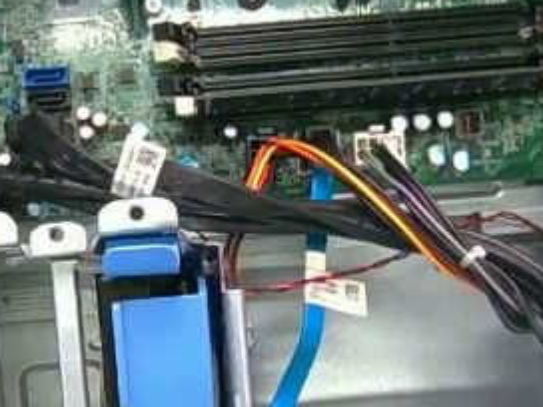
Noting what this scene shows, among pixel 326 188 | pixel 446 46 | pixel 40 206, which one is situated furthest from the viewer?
pixel 446 46

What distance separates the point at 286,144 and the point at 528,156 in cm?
10.6

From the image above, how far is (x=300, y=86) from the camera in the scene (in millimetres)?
309

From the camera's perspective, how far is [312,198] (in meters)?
0.284

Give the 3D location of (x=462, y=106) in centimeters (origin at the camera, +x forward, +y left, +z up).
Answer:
(32.8, -7.4, 3.7)

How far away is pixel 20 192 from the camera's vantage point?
0.261m

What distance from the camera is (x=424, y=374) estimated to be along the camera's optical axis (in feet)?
1.107

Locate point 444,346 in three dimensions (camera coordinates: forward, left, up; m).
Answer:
(0.339, -0.073, -0.061)

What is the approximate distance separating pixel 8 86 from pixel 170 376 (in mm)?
183

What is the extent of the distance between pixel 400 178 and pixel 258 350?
0.099 meters

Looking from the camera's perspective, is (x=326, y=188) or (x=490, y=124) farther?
(x=490, y=124)

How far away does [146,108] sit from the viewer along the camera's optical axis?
0.318m

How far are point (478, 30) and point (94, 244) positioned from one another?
8.18 inches

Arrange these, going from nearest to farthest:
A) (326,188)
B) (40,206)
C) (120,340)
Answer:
1. (120,340)
2. (326,188)
3. (40,206)

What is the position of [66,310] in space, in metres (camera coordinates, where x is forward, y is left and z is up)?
(0.173, 0.046, -0.024)

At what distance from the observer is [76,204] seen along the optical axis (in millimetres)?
259

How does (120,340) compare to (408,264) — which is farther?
(408,264)

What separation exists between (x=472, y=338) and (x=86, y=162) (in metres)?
0.183

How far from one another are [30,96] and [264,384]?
0.150 metres

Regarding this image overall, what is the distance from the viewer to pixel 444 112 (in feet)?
1.043

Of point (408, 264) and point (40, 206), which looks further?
point (408, 264)

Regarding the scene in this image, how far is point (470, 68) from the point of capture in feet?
1.070

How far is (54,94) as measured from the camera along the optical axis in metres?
0.307
